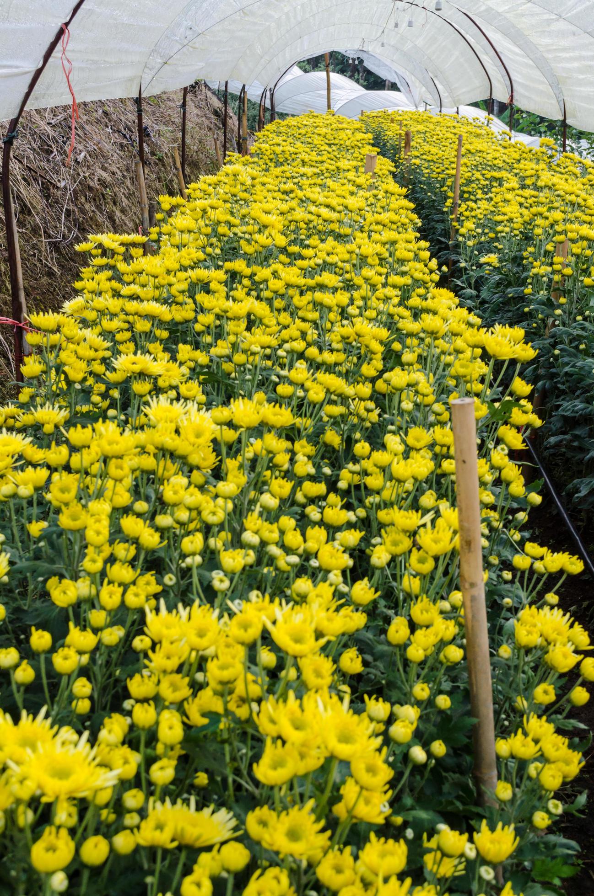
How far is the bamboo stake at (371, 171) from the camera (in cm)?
589.8
